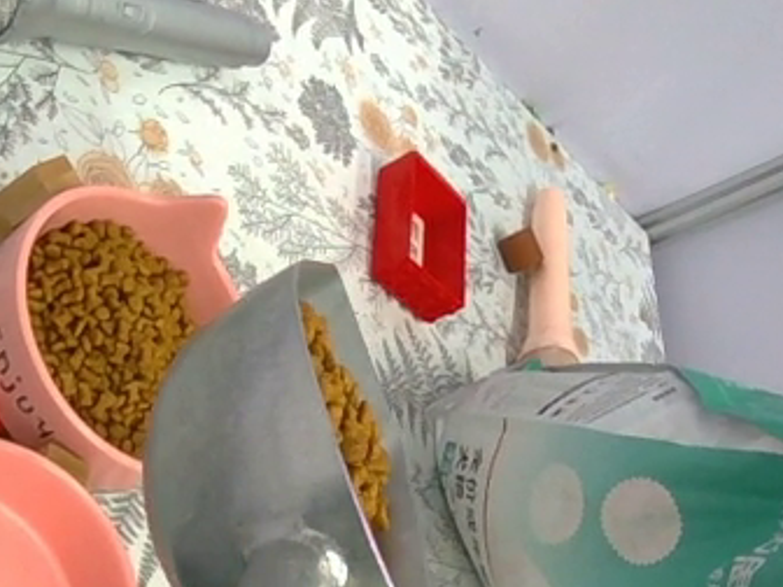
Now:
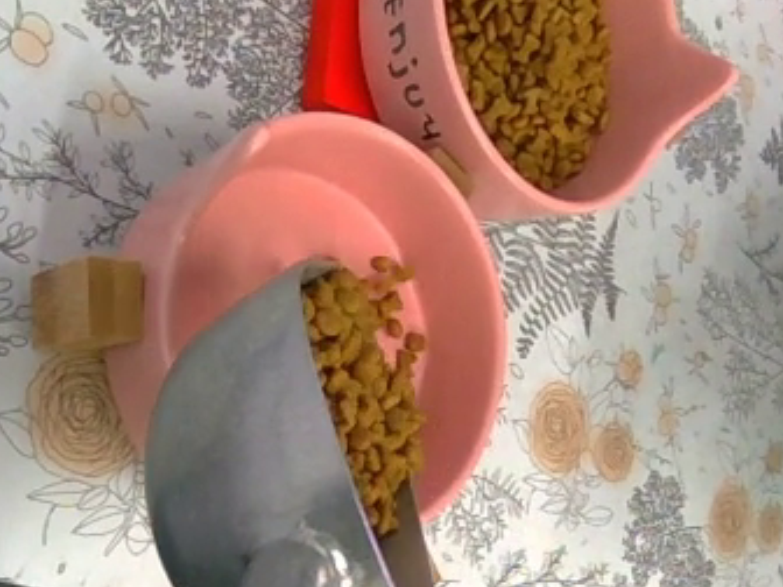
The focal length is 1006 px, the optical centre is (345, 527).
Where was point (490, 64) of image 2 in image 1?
[92, 368]
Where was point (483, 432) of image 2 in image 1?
out of view
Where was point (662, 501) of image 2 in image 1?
out of view
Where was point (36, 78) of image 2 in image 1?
out of view
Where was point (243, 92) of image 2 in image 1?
out of view
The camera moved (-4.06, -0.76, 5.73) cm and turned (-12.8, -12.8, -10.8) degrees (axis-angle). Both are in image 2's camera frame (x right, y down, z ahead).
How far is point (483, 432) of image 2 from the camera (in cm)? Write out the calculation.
Same point in image 1: out of view, so can't triangulate
Depth ≈ 32.7 cm
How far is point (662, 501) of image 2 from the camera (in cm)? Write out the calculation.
Same point in image 1: out of view, so can't triangulate
Depth ≈ 48.4 cm
